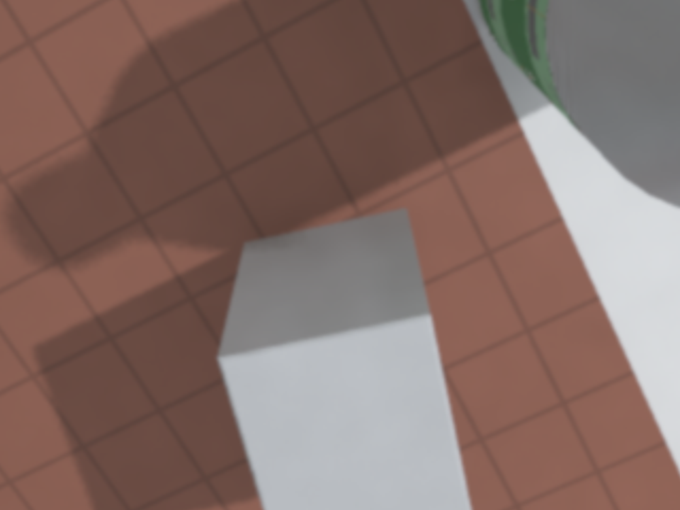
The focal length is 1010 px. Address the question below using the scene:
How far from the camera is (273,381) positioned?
0.846ft

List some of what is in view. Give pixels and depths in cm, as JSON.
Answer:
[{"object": "box", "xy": [345, 402], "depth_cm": 26.0}]

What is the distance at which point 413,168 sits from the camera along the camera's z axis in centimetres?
33.0

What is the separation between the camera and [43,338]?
35.0 centimetres

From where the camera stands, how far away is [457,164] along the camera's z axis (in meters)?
0.330

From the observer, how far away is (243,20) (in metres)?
0.313

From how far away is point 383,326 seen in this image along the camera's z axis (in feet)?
0.831

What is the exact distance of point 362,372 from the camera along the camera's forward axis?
25.7 cm

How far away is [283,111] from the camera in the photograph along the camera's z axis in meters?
0.323
